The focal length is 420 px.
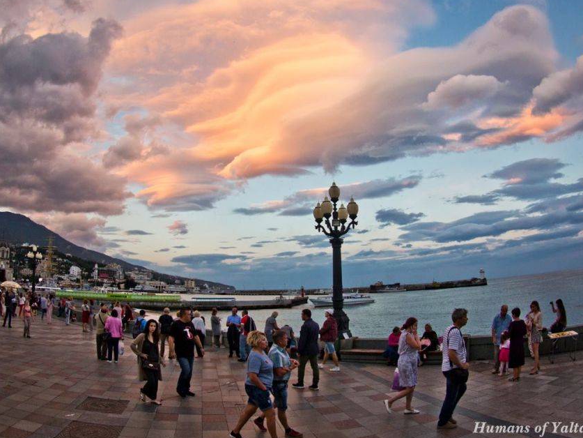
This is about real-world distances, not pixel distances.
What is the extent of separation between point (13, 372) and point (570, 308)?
78.3m

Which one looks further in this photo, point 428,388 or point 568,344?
point 568,344

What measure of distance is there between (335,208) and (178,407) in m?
9.69

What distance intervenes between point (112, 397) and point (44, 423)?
1.95 m

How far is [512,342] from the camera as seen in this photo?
9857 mm

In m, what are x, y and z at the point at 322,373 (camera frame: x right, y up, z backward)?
(0.85, -4.28, -11.81)

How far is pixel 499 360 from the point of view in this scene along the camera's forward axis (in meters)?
11.1

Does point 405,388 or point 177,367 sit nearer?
point 405,388

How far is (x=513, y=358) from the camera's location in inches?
384

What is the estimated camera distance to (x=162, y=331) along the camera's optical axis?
1344cm

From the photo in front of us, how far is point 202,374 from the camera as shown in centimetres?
1171

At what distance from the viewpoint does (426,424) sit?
7.43m

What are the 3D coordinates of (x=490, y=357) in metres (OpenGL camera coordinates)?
(5.59, -3.91, -12.31)

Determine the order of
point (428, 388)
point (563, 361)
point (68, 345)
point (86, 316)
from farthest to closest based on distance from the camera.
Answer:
point (86, 316), point (68, 345), point (563, 361), point (428, 388)

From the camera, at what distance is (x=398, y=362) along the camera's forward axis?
8.01 meters

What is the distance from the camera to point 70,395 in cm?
860

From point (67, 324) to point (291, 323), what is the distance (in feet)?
148

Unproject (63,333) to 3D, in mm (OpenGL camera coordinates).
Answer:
(-11008, -5527, -19815)

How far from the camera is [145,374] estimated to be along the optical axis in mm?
8430

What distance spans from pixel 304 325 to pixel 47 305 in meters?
23.5

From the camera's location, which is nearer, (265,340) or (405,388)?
(265,340)

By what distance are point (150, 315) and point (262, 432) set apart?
5673 cm

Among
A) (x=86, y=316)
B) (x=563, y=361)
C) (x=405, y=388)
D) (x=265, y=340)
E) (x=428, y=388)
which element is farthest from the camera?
(x=86, y=316)
